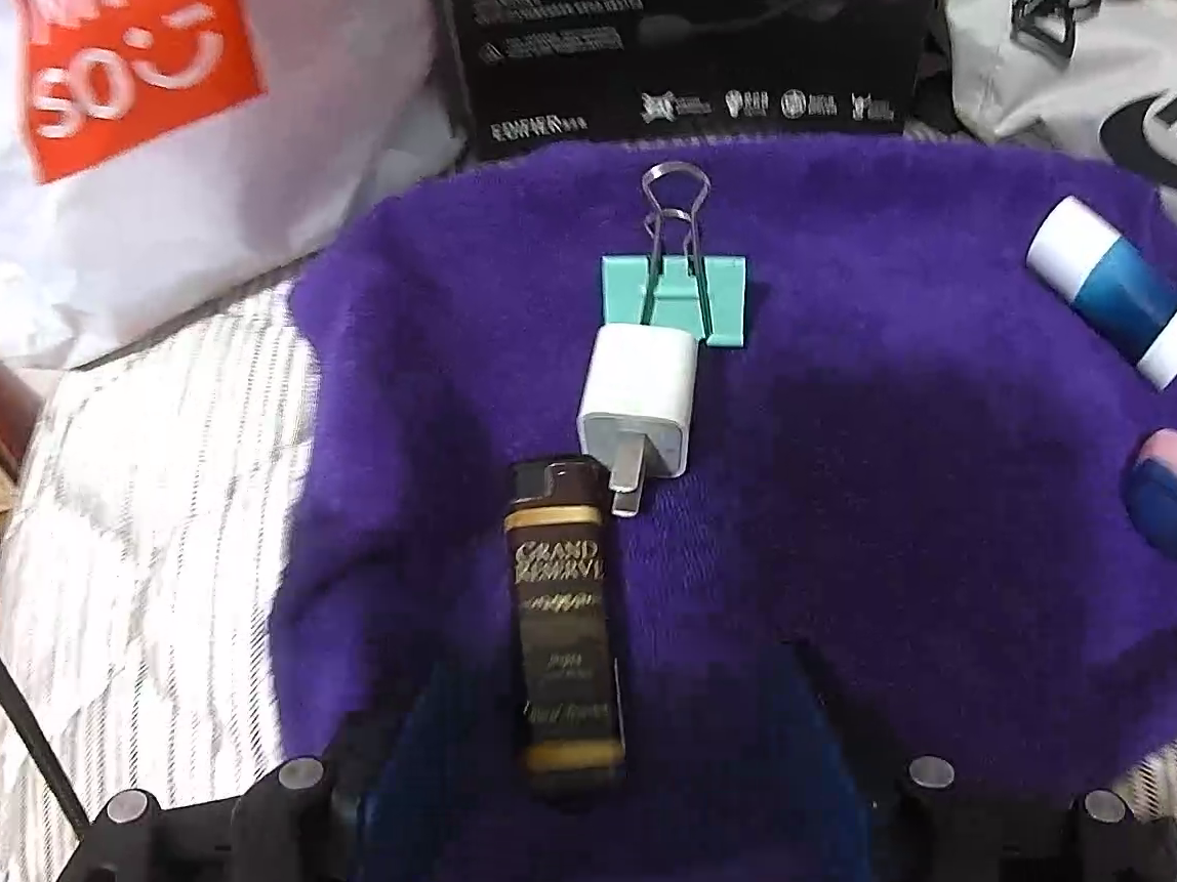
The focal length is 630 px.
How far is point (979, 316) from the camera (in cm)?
18.8
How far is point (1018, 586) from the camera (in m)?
0.142
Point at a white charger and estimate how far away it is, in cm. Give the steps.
Position in the image: (639, 397)
Opposite edges: (624, 508), (644, 325)
Apparent size = √((644 − 624)² + (508 − 325)²) = 184 px
Actual size ≈ 4.5 cm
Distance = focal length × actual size ÷ apparent size = 630 × 4.5 ÷ 184 = 15.4 cm
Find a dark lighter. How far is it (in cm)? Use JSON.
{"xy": [567, 628], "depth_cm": 13.5}
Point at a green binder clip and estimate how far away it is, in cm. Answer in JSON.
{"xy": [678, 295], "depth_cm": 17.4}
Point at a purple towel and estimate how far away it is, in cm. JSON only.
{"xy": [883, 495], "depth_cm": 15.7}
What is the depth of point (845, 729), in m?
0.087
